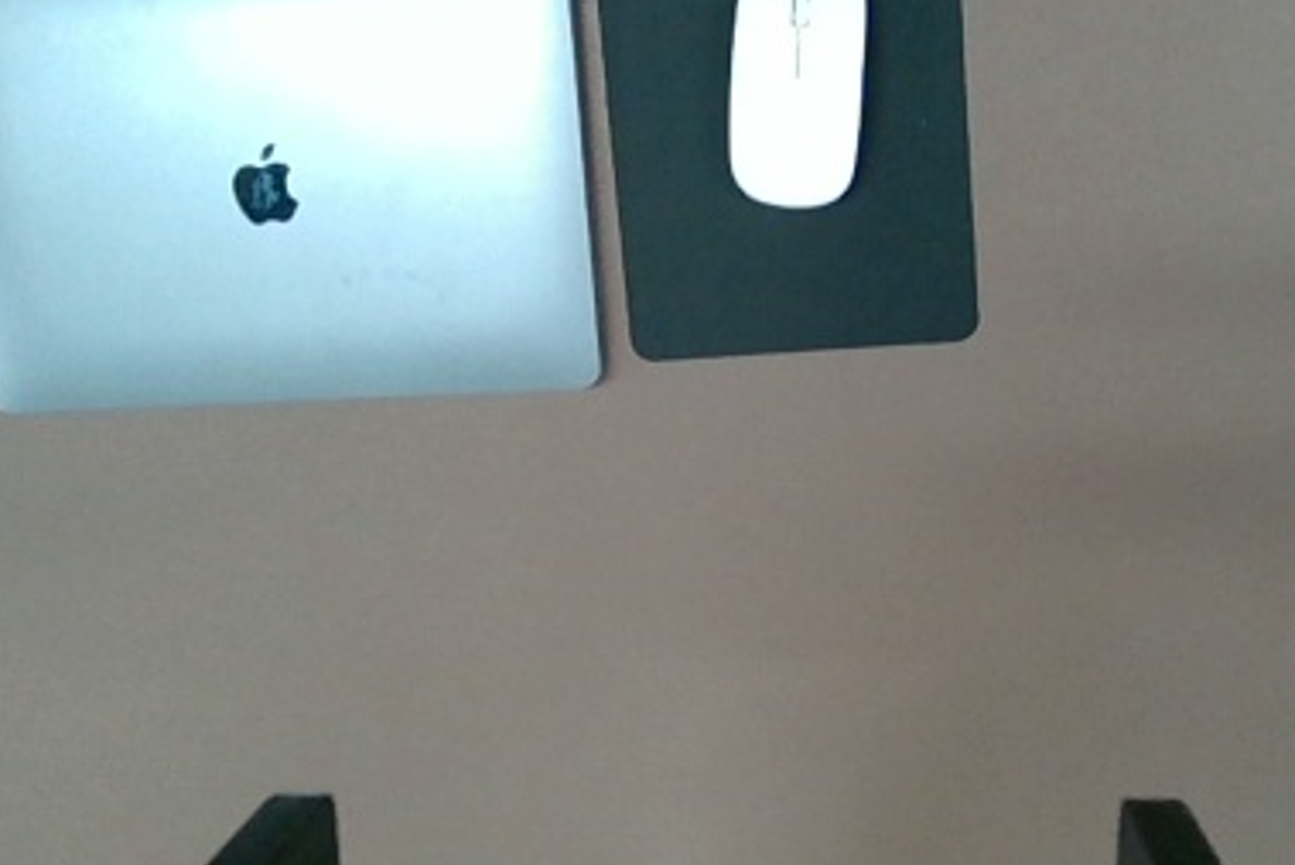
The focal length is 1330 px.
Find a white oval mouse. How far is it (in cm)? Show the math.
Position in the image: (804, 73)
Endpoints: (733, 74), (862, 81)
Size in pixels = sqrt((862 - 733)**2 + (81 - 74)**2) = 129 px
True size ~ 5.8 cm
Depth = focal length * true size / size in pixels = 1330 * 5.8 / 129 = 59.8 cm
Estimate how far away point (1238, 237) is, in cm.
60.9
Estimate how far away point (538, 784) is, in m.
0.676
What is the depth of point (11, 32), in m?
0.608
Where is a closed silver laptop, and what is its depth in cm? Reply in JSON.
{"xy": [257, 162], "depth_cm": 61.2}
